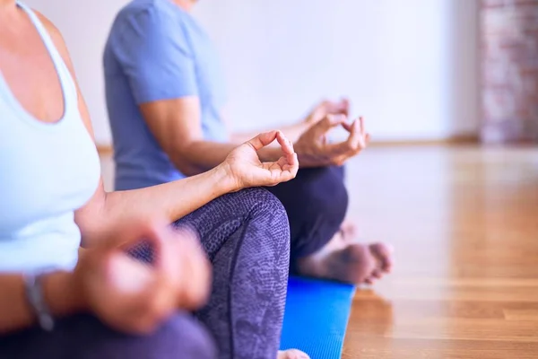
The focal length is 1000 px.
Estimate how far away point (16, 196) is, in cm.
117.8
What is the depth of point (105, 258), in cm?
100.2
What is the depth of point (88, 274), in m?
1.02
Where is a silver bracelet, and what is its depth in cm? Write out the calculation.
Position in the image: (39, 301)
Edge pixels: (29, 275), (48, 330)
Apparent size = √((48 − 29)² + (330 − 275)²) = 58 px
True size ≈ 6.2 cm
Depth = focal length × true size ÷ apparent size = 1000 × 6.2 ÷ 58 = 106.9 cm
